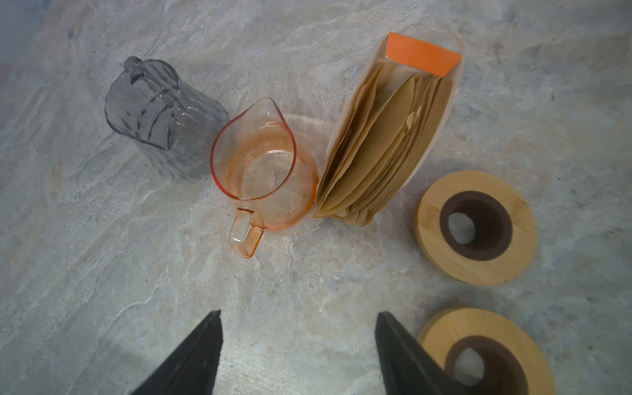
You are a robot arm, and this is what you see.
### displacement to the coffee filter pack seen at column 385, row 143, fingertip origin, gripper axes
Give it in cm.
6.9 cm right, 4.5 cm up, 10.9 cm forward.

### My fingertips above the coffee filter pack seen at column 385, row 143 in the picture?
No.

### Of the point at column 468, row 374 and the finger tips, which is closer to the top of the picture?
The finger tips.

